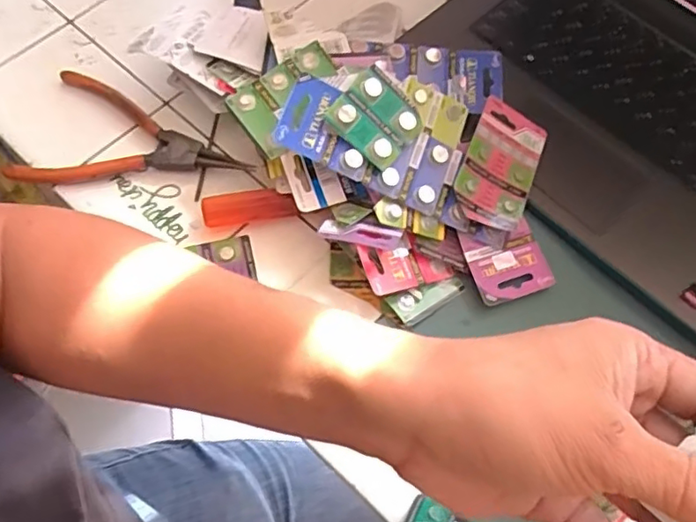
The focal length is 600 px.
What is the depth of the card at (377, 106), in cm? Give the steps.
Edges: (342, 82), (412, 143)
True size ≈ 5.8 cm
Size in the image = √((412 - 342)² + (143 - 82)²) = 93 px
Depth = focal length · true size / size in the image = 600 · 5.8 / 93 = 37.4 cm
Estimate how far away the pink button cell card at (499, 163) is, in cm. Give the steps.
Edges: (516, 110), (479, 223)
True size ≈ 7.9 cm
Size in the image = √((516 - 479)² + (223 - 110)²) = 119 px
Depth = focal length · true size / size in the image = 600 · 7.9 / 119 = 39.8 cm
